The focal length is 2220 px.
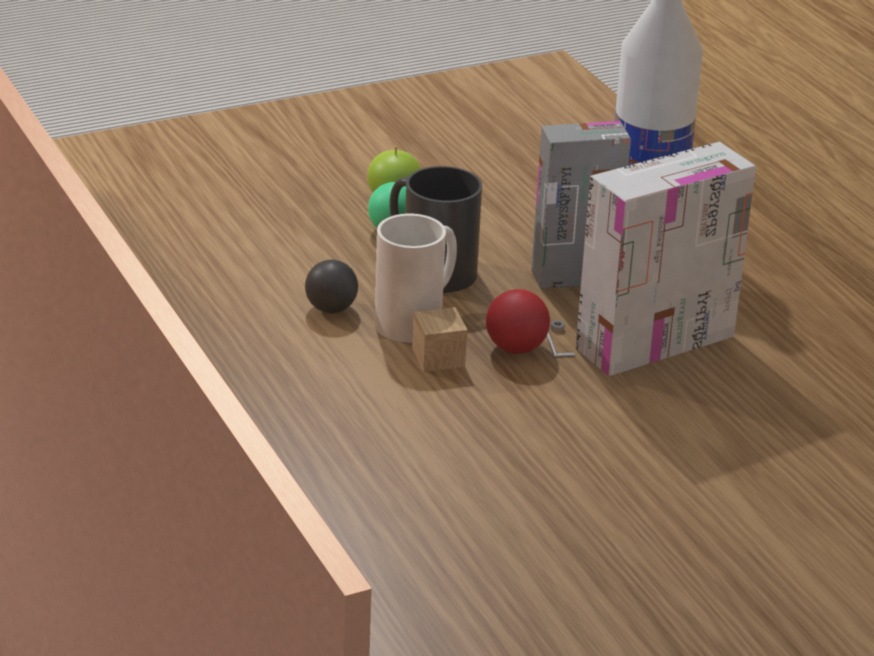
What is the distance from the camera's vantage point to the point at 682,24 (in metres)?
2.362

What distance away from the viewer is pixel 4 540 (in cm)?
258.0

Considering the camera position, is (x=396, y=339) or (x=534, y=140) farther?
(x=534, y=140)

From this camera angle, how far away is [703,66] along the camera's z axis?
9.711ft

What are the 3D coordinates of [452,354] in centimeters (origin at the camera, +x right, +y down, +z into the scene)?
(1.6, 2.7, 226.0)

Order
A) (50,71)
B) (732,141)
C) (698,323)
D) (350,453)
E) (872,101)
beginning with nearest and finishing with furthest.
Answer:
(350,453)
(698,323)
(872,101)
(732,141)
(50,71)

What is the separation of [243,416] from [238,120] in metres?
1.068

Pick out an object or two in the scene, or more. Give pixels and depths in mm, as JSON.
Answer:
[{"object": "block", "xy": [439, 339], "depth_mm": 2245}, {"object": "ball", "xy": [518, 321], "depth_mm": 2254}]

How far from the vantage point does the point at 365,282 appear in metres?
2.407

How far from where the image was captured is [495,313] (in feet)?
7.433

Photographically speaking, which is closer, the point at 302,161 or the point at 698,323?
the point at 698,323

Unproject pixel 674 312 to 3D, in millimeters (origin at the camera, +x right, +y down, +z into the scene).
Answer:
(244, -16, 2273)

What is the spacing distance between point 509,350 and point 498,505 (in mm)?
248

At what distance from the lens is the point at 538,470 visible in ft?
6.965

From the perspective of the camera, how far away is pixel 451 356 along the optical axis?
226.0 cm

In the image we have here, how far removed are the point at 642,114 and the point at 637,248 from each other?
24.9 centimetres

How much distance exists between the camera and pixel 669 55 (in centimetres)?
235.9

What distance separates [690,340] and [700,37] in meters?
0.764
